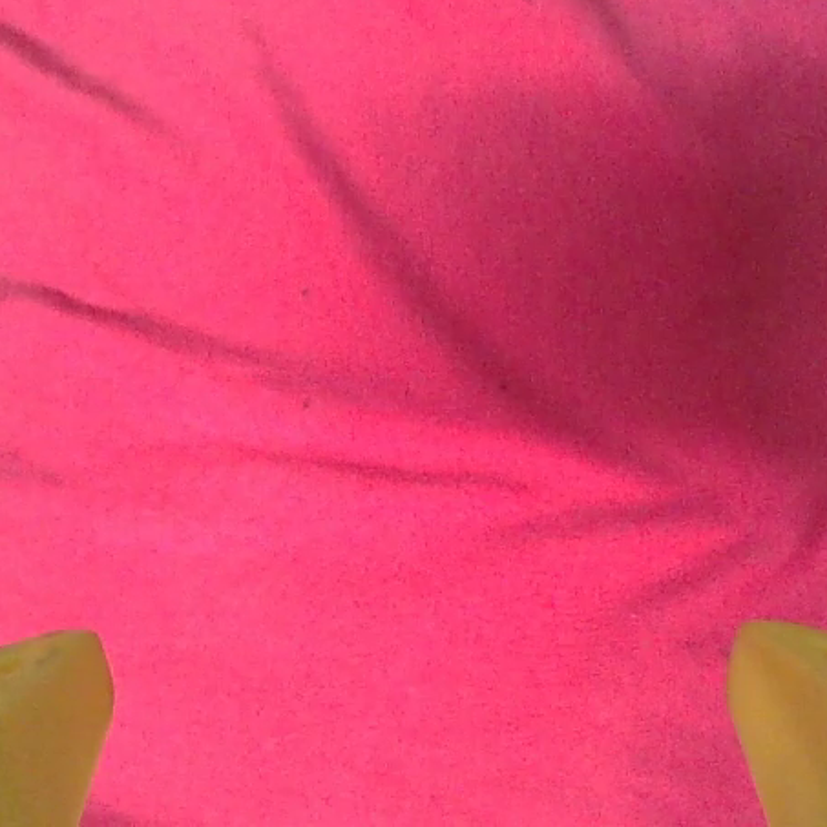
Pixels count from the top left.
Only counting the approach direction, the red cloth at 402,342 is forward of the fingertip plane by 11.7cm.
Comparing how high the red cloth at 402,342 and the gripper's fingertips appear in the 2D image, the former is higher.
